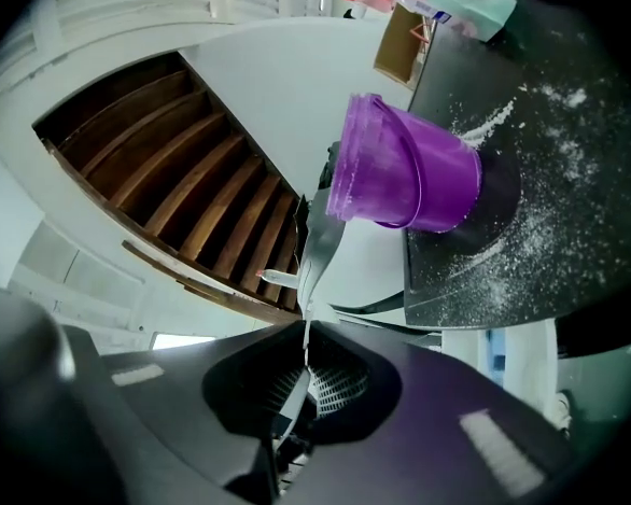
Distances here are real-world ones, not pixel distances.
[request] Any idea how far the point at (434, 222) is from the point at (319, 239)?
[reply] Just about 34.1 cm.
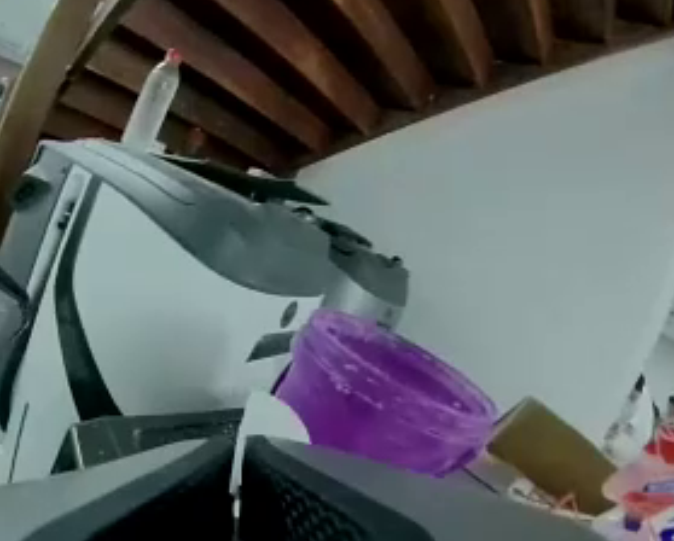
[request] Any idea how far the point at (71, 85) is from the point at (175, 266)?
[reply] Just about 130.0 cm.
